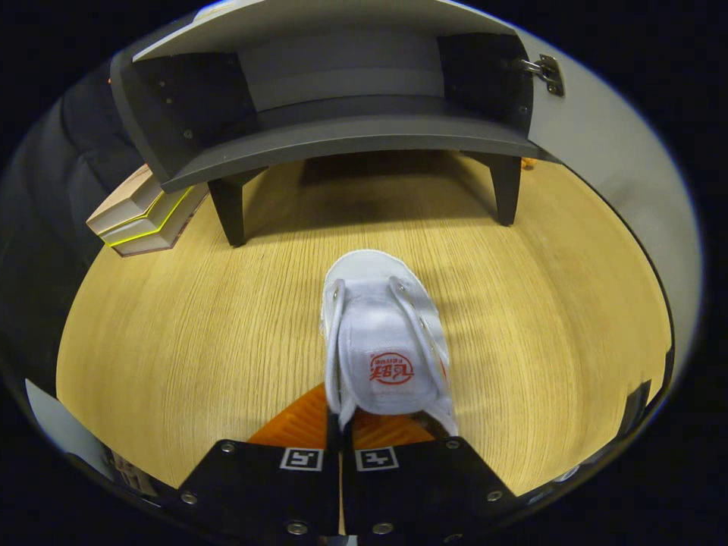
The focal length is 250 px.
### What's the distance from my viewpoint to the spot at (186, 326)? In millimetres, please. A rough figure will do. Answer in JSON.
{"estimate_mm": 191}

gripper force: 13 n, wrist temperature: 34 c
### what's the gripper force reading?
it's 13 n

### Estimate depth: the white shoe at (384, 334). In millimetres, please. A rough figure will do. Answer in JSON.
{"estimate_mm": 131}

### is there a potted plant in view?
no, there's no potted plant in view.

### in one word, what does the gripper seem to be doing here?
grasping

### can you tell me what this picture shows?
a gripper with orange fingers is at a white shoe with a red logo on a wood-grain surface, with a dark shelf on legs behind it and some stacked books to the left.

